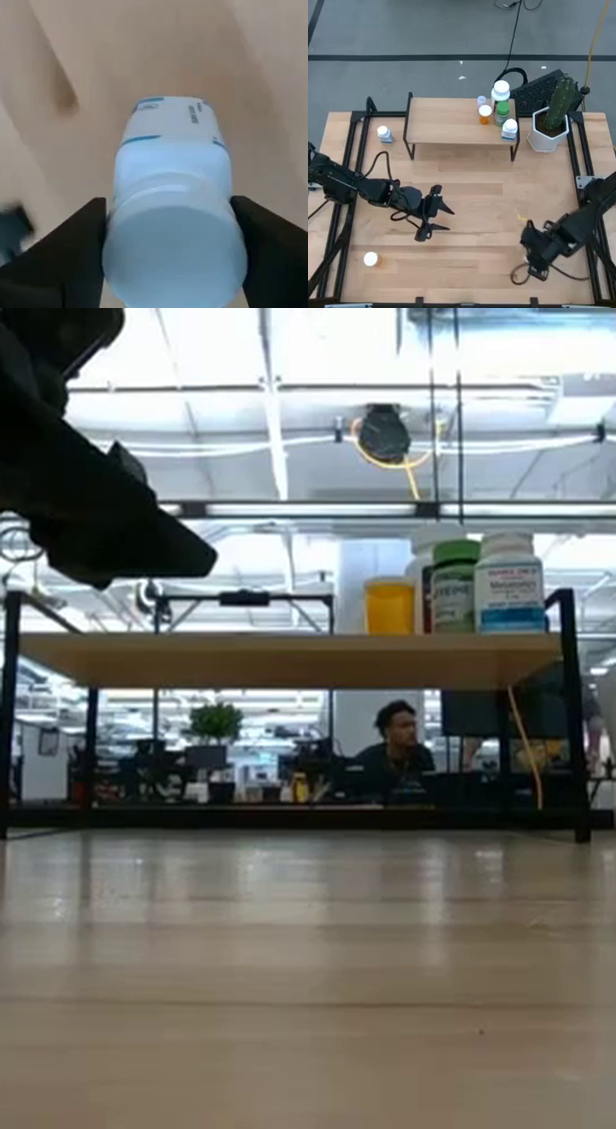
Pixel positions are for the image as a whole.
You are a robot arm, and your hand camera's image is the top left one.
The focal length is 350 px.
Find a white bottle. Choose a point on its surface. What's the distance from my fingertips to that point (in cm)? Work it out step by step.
Where the fingertips would meet: at (166, 210), depth: about 10.9 cm
White bottle: at (173, 219), depth: about 8.5 cm
Forward = object depth - fingertip depth = 8.5 - 10.9 = -2.4 cm
Right of the fingertips: about -0.1 cm
Down from the fingertips: about -0.2 cm
Total distance = sqrt(forward^2 + right^2 + down^2) = sqrt((-2.4)^2 + (-0.1)^2 + (-0.2)^2) = 2.4 cm
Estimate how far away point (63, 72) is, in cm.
20.0
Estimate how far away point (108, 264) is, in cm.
8.8
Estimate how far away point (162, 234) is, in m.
0.086
